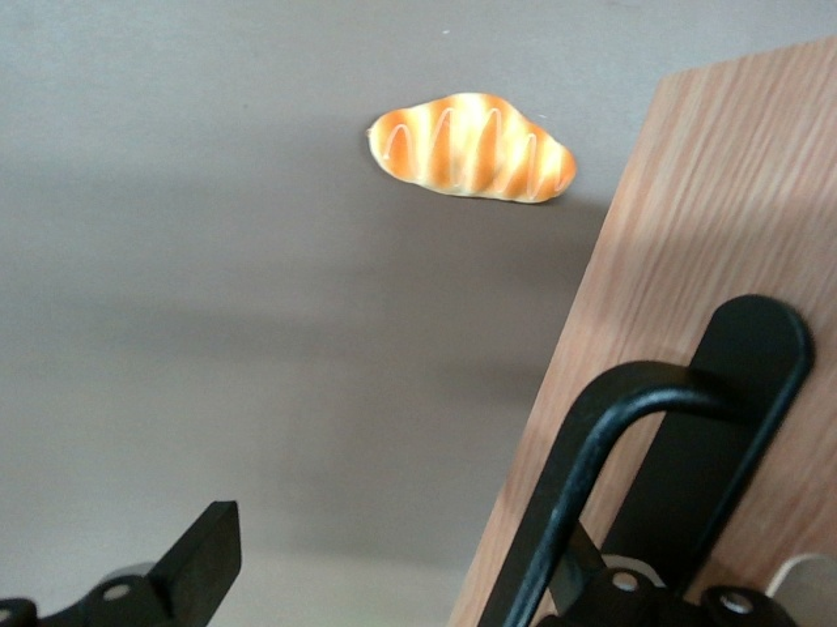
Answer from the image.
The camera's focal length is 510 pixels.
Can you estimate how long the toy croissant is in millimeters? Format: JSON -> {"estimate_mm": 132}
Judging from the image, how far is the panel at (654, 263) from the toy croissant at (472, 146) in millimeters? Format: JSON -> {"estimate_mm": 178}
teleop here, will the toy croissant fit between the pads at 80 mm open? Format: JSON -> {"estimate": true}
